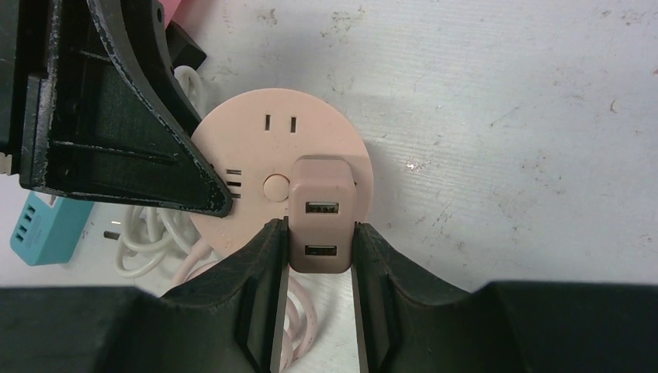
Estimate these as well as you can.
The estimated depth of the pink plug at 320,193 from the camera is 12.7 cm.
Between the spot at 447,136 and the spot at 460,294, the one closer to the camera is the spot at 460,294.
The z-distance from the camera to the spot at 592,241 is 19.5 cm.
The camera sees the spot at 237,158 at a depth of 16.9 cm.
